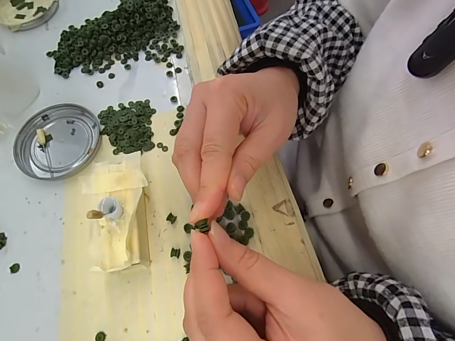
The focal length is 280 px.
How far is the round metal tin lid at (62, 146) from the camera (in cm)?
27.2
